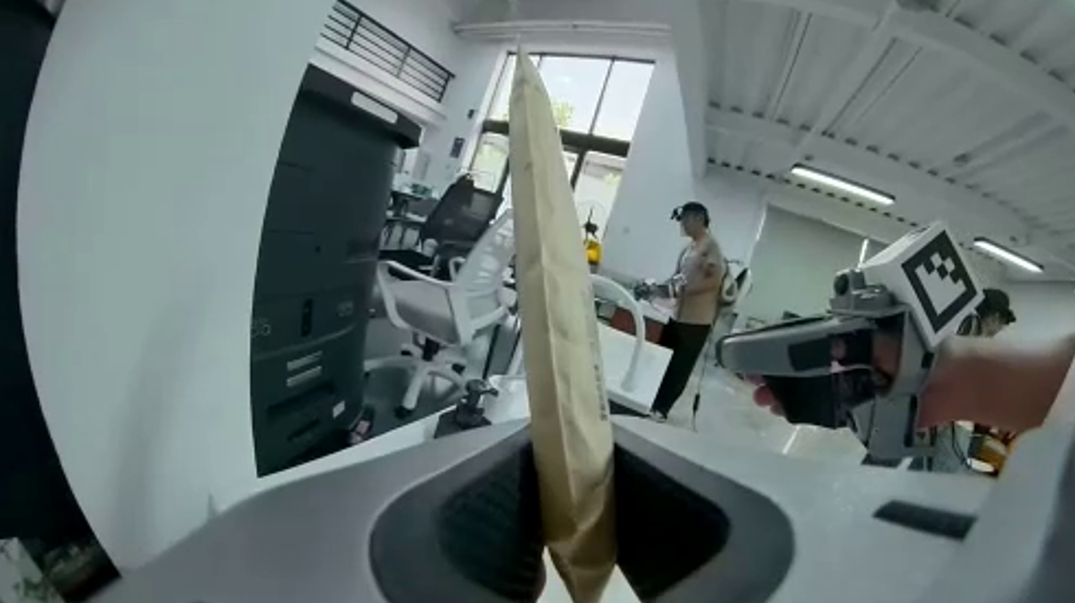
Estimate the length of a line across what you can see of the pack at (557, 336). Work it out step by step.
Actual span ≈ 2.2 cm
Edges: (520, 341), (598, 332)
Apparent span = sqrt((598 - 520)^2 + (341 - 332)^2) = 79 px
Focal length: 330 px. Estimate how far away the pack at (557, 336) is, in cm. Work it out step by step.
Distance = focal length * actual span / apparent span = 330 * 2.2 / 79 = 9.2 cm
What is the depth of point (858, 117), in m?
2.18
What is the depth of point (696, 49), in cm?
197.8
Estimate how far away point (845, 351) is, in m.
0.17
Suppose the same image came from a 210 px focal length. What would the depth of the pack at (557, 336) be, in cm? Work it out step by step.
Distance = focal length * actual span / apparent span = 210 * 2.2 / 79 = 5.8 cm
